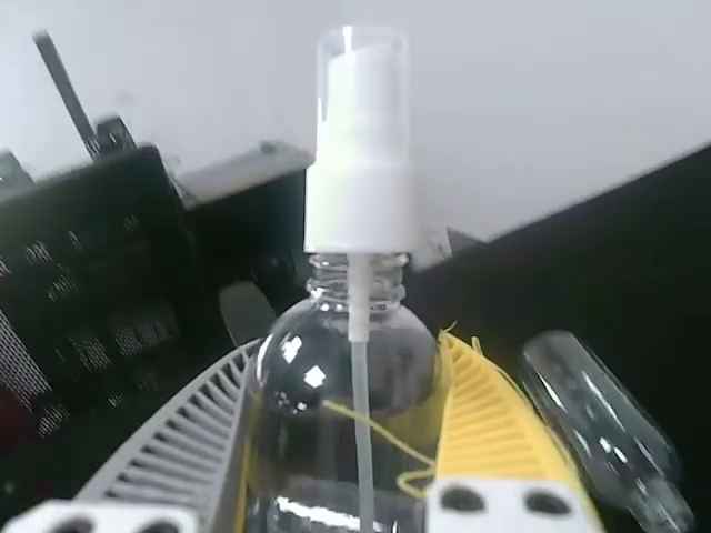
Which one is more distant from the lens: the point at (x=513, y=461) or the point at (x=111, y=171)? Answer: point at (x=111, y=171)
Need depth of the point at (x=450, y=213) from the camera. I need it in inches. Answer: 48
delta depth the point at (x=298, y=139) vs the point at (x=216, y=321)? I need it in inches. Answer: 41
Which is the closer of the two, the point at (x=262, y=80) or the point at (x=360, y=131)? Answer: point at (x=360, y=131)
